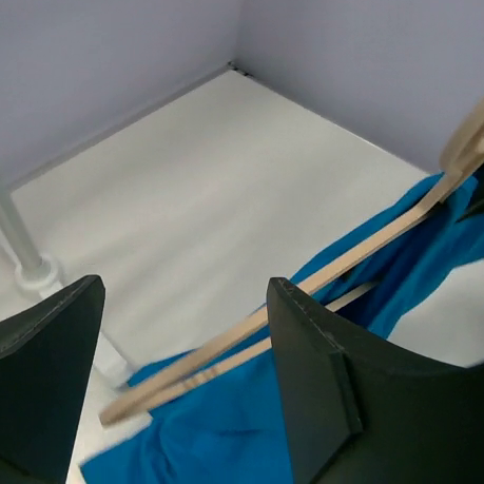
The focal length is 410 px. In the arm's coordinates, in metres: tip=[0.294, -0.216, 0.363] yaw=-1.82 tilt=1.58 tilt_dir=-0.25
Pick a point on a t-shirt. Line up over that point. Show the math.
T-shirt: at (213, 432)
Spot straight below the gripper: (163, 461)
Offset right in the image ≈ 0.046 m
Offset up in the image ≈ 0.023 m
Image right, in the arm's axes = (cos(yaw), sin(yaw)) = (cos(-1.82), sin(-1.82)) = (-0.247, -0.969)
Image up, in the arm's axes = (-sin(yaw), cos(yaw)) = (0.969, -0.247)
Move = offset right × image right + offset up × image up = 0.046 × (-0.247, -0.969) + 0.023 × (0.969, -0.247) = (0.011, -0.050) m
New position = tip + move = (0.294, -0.216) + (0.011, -0.050) = (0.305, -0.266) m
Length of the move = √(0.011² + (-0.050)²) = 0.051 m
Lined up to begin with (within 0.02 m)? 0.051 ≥ 0.02, so no
